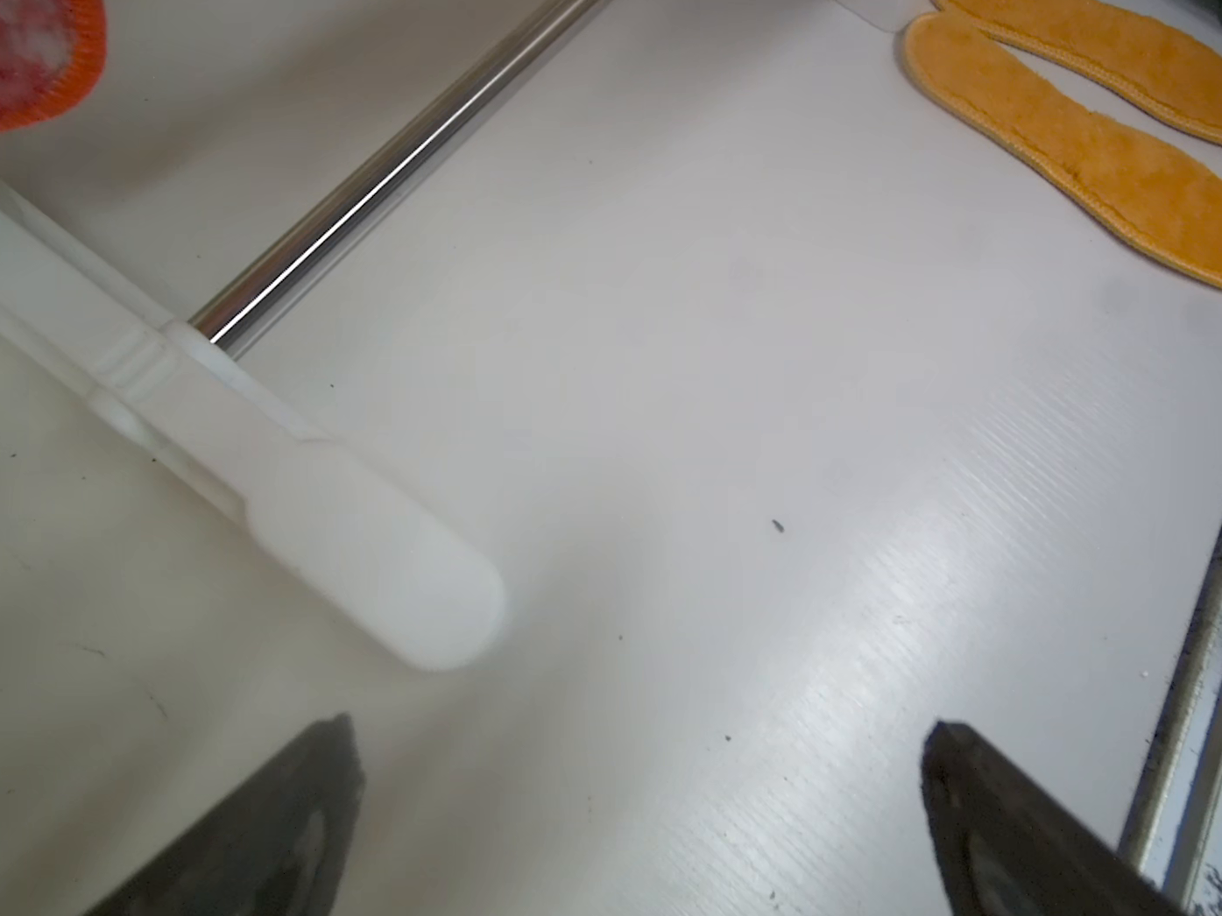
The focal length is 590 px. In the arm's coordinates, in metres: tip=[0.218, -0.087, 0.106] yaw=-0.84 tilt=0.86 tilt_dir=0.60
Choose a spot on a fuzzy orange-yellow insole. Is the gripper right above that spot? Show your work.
Fuzzy orange-yellow insole: at (1148, 191)
Where the gripper would land: (597, 712)
Error right in the picture ~ 0.283 m
Error up in the picture ~ 0.227 m
Picture right, in the arm's axes = (cos(yaw), sin(yaw)) = (cos(-0.84), sin(-0.84)) = (0.667, -0.745)
Picture up, in the arm's axes = (-sin(yaw), cos(yaw)) = (0.745, 0.667)
Move = error right * picture right + error up * picture up = 0.283 * (0.667, -0.745) + 0.227 * (0.745, 0.667) = (0.358, -0.059) m
New position = tip + move = (0.218, -0.087) + (0.358, -0.059) = (0.576, -0.146) m
Length of the move = sqrt(0.358**2 + (-0.059)**2) = 0.363 m
Lined up (within 0.02 m)? 0.363 >= 0.02, so no
